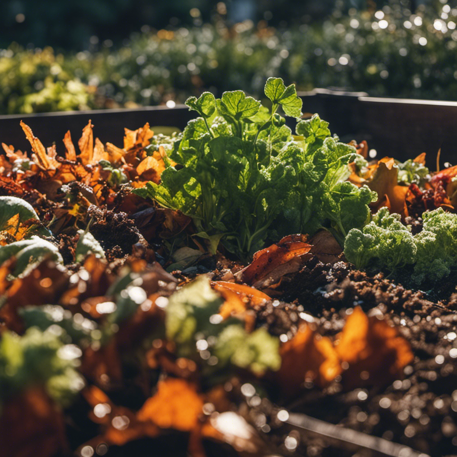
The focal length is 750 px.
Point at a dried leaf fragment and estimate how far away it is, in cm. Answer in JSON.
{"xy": [371, 349], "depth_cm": 52.7}
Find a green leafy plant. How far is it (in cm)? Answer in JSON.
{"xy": [259, 172], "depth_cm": 78.9}
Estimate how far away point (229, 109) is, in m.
0.781
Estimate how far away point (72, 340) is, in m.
0.515
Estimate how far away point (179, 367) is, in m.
0.502
